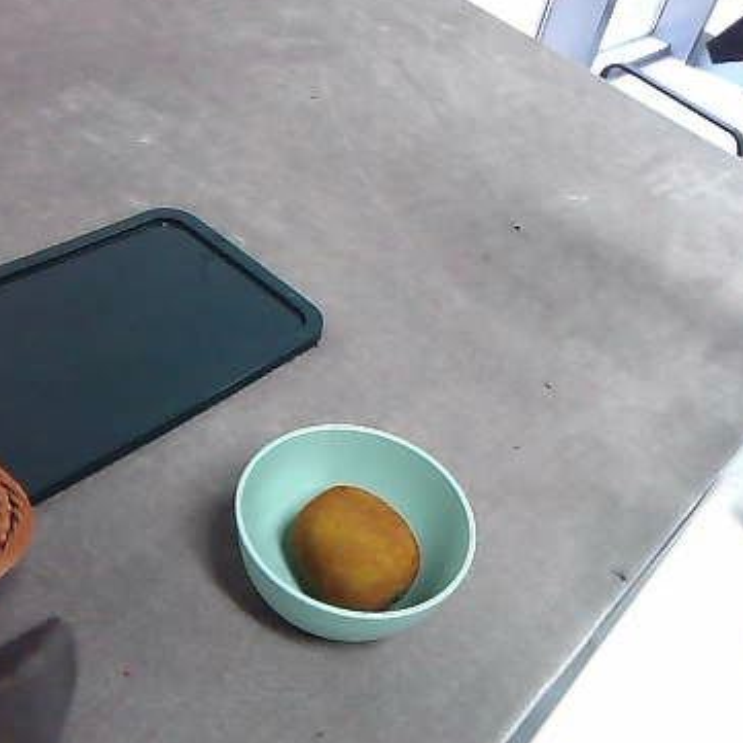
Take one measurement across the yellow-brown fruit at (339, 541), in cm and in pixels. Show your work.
Real span ≈ 6.9 cm
Opposite edges: (300, 510), (405, 594)
Span in pixels = sqrt((405 - 300)^2 + (594 - 510)^2) = 134 px
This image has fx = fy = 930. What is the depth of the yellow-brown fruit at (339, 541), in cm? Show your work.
Distance = focal length * real span / span in pixels = 930 * 6.9 / 134 = 47.9 cm
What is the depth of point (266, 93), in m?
0.847
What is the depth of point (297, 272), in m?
0.675
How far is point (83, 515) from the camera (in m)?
0.484
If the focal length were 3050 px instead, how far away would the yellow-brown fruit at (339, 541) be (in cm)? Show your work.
Distance = focal length * real span / span in pixels = 3050 * 6.9 / 134 = 157.1 cm
